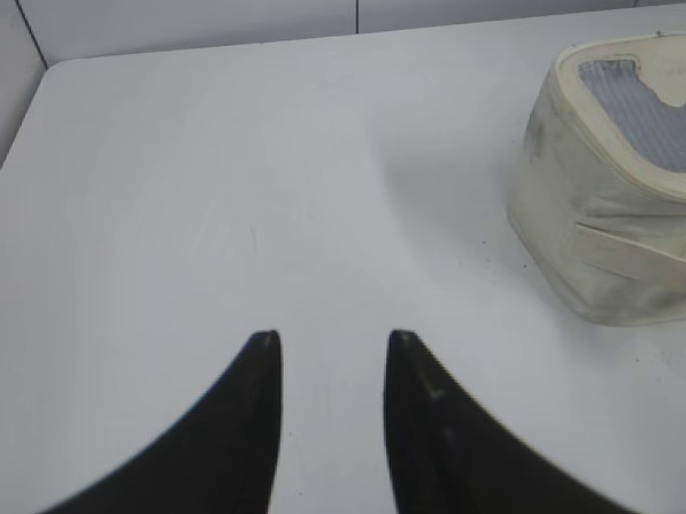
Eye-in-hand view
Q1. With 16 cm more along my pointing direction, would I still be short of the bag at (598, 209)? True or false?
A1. True

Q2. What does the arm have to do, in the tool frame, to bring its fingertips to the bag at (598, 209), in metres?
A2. right: 0.163, down: 0.041 and forward: 0.222

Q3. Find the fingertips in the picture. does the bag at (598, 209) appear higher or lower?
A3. Higher

